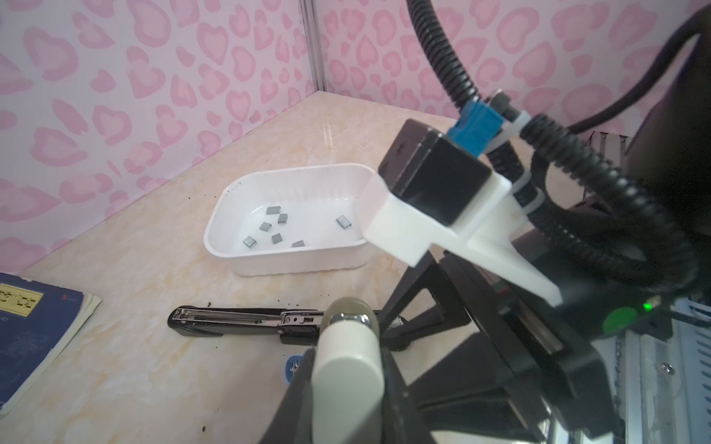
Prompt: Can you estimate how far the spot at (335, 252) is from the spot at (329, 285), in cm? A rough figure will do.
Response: It's about 5 centimeters.

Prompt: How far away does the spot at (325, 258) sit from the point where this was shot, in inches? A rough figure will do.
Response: That's 13 inches.

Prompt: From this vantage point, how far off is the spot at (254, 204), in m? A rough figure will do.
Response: Around 0.44 meters.

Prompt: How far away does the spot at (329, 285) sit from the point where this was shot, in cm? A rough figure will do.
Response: It's roughly 34 centimeters from the lens.

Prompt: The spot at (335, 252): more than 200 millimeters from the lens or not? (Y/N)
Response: Y

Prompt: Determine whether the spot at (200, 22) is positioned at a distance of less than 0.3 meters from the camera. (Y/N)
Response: N

